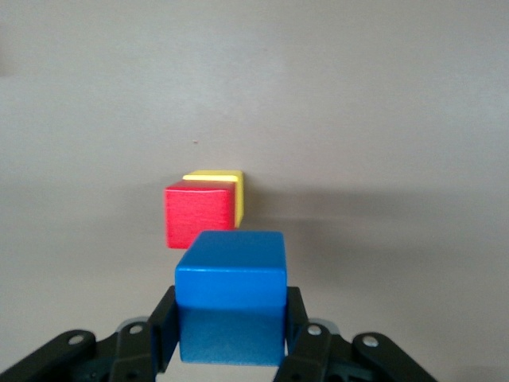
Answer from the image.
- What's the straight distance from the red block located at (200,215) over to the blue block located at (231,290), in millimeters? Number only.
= 110
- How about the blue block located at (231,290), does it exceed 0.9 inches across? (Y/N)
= Y
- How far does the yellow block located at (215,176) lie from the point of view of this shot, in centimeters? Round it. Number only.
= 29
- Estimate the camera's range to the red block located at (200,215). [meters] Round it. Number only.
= 0.24
